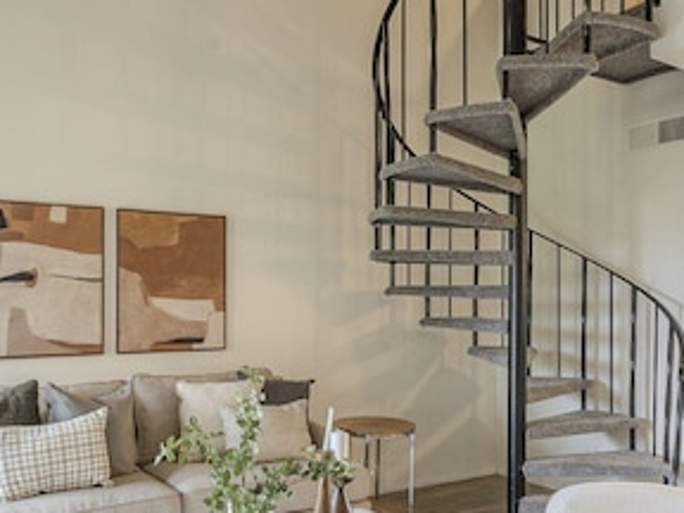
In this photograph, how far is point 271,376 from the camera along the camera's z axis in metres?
4.15

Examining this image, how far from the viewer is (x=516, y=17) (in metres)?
4.37

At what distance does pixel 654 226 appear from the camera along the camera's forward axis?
4609 millimetres

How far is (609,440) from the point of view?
4659 mm

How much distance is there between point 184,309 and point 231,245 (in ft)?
1.62

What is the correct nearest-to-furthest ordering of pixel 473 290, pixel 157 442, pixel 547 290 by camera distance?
pixel 157 442 < pixel 473 290 < pixel 547 290

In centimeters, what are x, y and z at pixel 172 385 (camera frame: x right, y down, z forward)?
(-92, 71, 362)

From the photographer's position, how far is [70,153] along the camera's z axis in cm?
369

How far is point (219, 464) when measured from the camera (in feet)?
6.75

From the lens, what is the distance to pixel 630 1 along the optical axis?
5295 millimetres

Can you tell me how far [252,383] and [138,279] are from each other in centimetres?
183

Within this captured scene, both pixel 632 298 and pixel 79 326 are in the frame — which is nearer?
pixel 79 326

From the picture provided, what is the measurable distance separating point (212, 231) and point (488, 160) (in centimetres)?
242

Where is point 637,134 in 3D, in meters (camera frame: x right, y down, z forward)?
(2.01, -0.80, 4.80)

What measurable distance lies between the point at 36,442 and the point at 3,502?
266 mm

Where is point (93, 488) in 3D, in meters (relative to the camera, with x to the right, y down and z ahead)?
(-1.07, 1.00, 2.84)

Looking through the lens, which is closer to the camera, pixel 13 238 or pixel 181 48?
pixel 13 238

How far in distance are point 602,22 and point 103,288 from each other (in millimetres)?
2910

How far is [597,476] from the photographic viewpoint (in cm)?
382

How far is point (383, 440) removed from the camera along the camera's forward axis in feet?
15.0

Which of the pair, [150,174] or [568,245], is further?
[568,245]

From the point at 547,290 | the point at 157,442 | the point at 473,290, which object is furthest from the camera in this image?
the point at 547,290

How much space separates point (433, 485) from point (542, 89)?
2.73 metres
